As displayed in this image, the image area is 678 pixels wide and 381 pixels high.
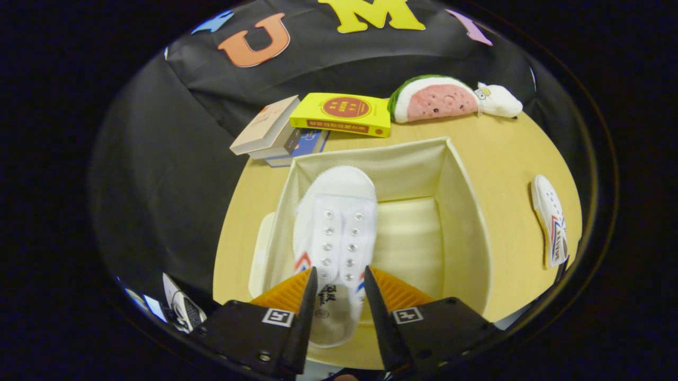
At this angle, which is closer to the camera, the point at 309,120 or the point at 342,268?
the point at 342,268

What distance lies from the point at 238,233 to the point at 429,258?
452 mm

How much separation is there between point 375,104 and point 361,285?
48.9 centimetres

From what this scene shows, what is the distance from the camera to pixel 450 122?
0.385 m

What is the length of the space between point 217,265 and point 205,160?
58.7 centimetres

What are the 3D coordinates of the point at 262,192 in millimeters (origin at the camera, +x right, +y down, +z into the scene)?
(-227, -3, 441)

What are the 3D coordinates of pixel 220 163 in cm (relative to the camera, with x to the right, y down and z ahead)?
(-63.9, -18.2, 69.5)

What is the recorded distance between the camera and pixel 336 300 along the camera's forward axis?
125 mm

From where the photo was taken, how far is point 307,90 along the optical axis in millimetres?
579

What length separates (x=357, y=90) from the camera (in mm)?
577

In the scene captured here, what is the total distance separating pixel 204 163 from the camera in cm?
60.7

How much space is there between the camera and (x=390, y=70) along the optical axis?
0.473 m

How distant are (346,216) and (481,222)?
119 millimetres

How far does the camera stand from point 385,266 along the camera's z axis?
9.50 inches

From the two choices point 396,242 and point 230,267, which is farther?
point 230,267

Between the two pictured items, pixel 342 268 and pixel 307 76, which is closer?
pixel 342 268

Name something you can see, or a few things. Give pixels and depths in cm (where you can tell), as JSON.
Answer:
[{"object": "watermelon-slice plush toy", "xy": [434, 99], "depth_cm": 32.5}, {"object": "round wooden table", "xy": [503, 153]}, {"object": "white canvas shoe", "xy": [336, 232], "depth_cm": 14.5}, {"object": "small white plush", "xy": [498, 101]}, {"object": "open fabric storage box", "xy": [466, 211], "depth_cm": 13.3}]

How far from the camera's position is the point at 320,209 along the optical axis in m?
0.149
